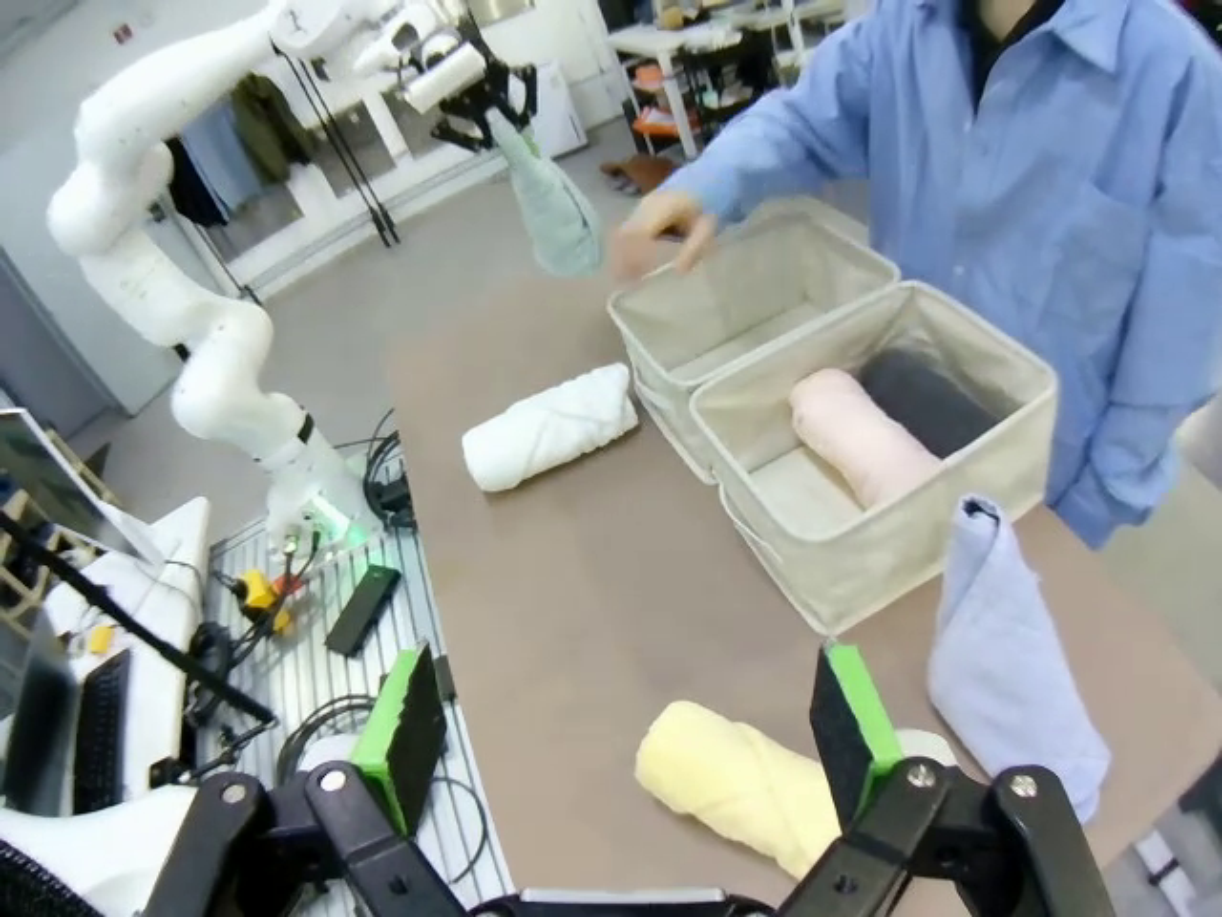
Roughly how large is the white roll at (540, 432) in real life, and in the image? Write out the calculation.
Physical size: about 20.3 cm
Edge pixels: (468, 466), (628, 392)
Apparent size = sqrt((628 - 468)^2 + (466 - 392)^2) = 176 px
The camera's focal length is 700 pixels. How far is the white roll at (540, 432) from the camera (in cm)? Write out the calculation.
Distance = focal length * physical size / apparent size = 700 * 20.3 / 176 = 80.7 cm
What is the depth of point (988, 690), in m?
0.422
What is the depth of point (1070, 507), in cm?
62.3
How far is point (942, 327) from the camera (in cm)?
63.8
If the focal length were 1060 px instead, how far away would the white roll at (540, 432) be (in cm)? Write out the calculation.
Distance = focal length * physical size / apparent size = 1060 * 20.3 / 176 = 122.3 cm
